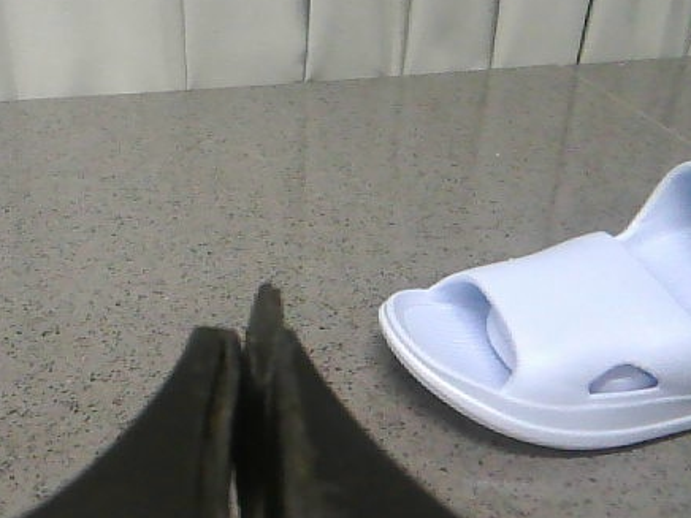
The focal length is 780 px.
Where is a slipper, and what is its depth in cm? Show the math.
Position in the image: (596, 341)
Endpoints: (569, 242), (617, 445)
Span in pixels = √((617 − 569)² + (445 − 242)²) = 209 px
Real span ≈ 10.0 cm
Distance = focal length × real span ÷ span in pixels = 780 × 10.0 ÷ 209 = 37.3 cm
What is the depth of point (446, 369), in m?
0.348
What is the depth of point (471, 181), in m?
0.569
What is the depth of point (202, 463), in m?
0.077
